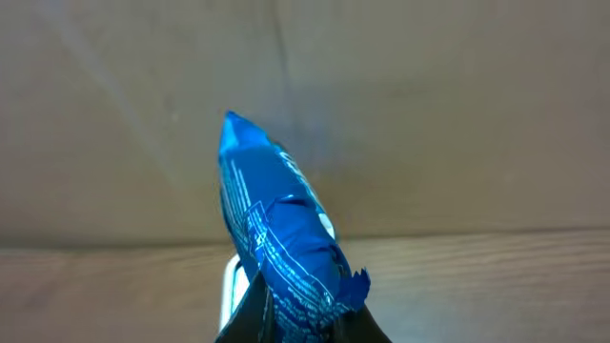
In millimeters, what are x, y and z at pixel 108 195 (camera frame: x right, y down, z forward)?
(-216, 29, 341)

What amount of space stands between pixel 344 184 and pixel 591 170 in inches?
8.97

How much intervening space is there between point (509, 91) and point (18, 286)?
2.070 ft

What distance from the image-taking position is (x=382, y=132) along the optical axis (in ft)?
0.84

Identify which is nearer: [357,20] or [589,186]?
[357,20]

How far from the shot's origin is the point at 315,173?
0.991ft

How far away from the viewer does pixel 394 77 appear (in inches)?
8.54

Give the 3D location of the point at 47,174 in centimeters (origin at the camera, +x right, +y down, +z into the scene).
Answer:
(-26.2, 0.5, 31.5)

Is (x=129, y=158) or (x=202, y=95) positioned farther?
(x=129, y=158)

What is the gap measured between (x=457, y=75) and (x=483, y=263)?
10.03 inches

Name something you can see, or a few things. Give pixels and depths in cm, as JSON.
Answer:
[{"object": "plain tan wall", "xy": [457, 105], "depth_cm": 23.3}, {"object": "blue packet", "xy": [276, 237], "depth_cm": 7.8}]

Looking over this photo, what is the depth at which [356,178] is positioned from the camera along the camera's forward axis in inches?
12.02

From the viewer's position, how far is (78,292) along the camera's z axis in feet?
1.36

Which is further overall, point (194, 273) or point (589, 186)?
point (194, 273)

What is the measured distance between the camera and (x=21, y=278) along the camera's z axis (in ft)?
1.44

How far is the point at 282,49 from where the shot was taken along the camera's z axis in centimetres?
20.3

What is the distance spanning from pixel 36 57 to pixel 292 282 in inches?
9.89

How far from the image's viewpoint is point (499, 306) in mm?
334
